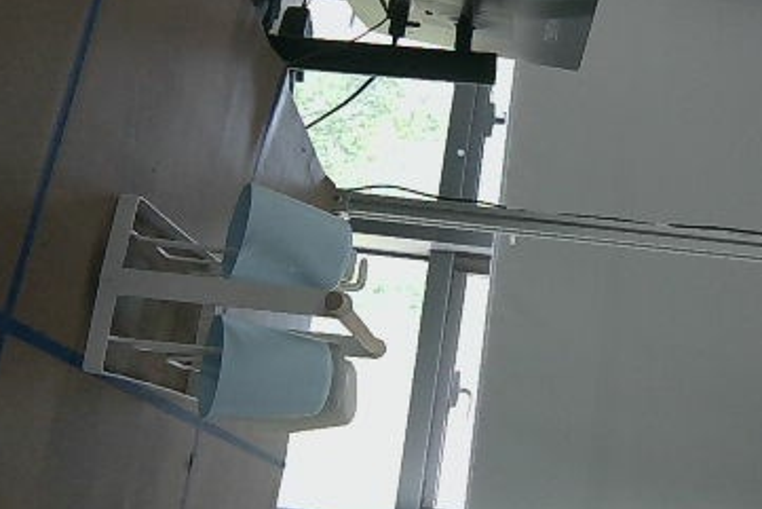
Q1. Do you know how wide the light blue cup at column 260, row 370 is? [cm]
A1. about 6.5 cm

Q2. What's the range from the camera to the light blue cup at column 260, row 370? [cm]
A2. about 69.0 cm

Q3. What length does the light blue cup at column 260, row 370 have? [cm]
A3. about 9.5 cm

